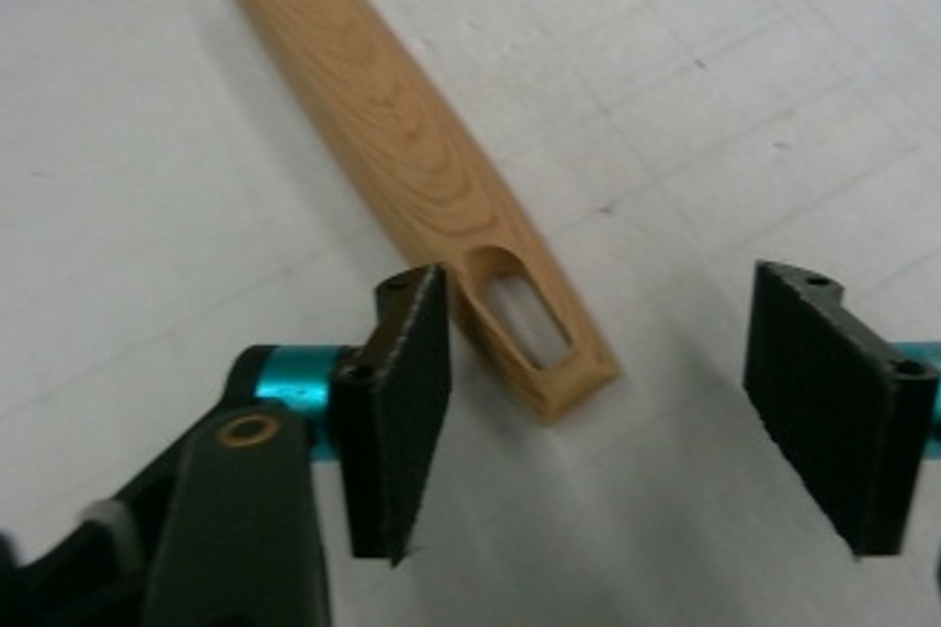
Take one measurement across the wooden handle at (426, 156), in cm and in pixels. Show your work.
Real size ≈ 2.1 cm
Edges: (367, 197), (464, 130)
Size in pixels = √((464 − 367)² + (197 − 130)²) = 118 px
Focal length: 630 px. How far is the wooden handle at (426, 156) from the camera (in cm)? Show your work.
Distance from the camera = focal length × real size ÷ size in pixels = 630 × 2.1 ÷ 118 = 11.2 cm
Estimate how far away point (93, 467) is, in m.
0.107
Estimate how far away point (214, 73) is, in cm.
13.7
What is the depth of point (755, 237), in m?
0.117
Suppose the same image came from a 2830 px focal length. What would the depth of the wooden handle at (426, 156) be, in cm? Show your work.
Distance from the camera = focal length × real size ÷ size in pixels = 2830 × 2.1 ÷ 118 = 50.4 cm
